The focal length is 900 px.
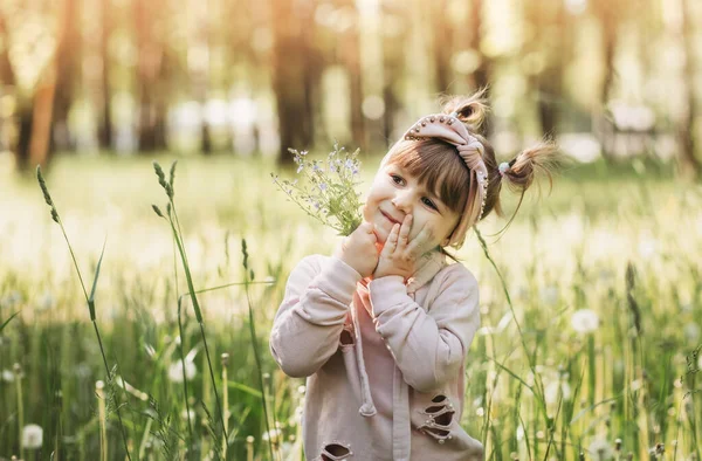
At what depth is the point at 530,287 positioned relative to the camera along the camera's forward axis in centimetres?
312

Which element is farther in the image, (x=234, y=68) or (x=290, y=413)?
(x=234, y=68)

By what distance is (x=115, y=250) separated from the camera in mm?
6242

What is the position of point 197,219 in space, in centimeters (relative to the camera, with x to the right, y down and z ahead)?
(-144, -10, 845)

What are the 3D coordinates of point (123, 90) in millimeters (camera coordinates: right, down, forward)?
(-9144, -5618, 36188)

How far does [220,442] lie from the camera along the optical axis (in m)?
1.89

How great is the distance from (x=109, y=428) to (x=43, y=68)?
10.9 m

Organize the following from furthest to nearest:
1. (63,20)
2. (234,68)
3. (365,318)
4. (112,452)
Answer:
(234,68) → (63,20) → (112,452) → (365,318)

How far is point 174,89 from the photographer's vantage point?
3200 cm

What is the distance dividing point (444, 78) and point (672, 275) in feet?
69.8

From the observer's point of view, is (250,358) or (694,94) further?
(694,94)

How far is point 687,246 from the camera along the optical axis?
18.6 ft

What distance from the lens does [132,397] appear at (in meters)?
2.98

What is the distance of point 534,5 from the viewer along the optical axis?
71.8 ft

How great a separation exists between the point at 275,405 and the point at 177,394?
0.58m

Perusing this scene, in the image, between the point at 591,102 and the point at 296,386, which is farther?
the point at 591,102

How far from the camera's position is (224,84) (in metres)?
31.3

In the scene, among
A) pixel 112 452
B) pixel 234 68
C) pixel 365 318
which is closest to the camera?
pixel 365 318

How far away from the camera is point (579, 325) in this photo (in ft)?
9.52

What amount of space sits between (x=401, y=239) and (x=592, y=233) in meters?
5.47

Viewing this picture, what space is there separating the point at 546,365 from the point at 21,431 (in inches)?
63.6

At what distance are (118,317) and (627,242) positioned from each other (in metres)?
2.88

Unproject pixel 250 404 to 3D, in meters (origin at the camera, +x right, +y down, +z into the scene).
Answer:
(-0.32, 0.56, 2.88)
